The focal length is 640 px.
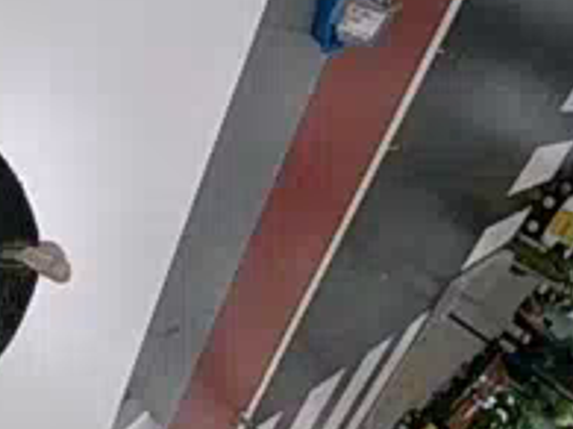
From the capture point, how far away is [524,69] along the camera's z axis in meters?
4.470

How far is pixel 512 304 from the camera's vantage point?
974.0 cm

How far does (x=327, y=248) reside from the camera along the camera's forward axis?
340.2 centimetres

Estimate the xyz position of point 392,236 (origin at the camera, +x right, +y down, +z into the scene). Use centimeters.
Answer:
(68.5, 14.9, 420.7)

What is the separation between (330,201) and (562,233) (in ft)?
20.636

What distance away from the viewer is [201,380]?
3045 millimetres

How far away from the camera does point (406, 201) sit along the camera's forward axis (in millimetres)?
4011

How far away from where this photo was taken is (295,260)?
3.141 meters

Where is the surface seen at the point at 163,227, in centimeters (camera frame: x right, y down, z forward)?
(-11.8, 1.3, 60.2)

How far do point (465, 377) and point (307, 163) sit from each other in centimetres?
928.7

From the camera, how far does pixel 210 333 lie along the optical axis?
285.5cm

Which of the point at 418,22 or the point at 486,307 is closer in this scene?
the point at 418,22

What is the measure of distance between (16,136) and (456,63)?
10.653 feet

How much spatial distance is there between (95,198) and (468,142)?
4127 mm

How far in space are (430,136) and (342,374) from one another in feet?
7.852

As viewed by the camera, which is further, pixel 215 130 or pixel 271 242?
pixel 271 242

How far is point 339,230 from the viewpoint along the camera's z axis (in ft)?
11.098

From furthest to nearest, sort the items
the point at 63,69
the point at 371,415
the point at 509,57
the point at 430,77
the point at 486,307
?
the point at 486,307
the point at 371,415
the point at 509,57
the point at 430,77
the point at 63,69

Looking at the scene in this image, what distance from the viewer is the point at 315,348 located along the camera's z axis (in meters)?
4.264

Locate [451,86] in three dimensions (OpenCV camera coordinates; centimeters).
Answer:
(87.9, -68.2, 352.1)

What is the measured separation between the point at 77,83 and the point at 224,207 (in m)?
1.883

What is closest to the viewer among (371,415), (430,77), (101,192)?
(101,192)

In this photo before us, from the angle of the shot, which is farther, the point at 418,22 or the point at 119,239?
the point at 418,22
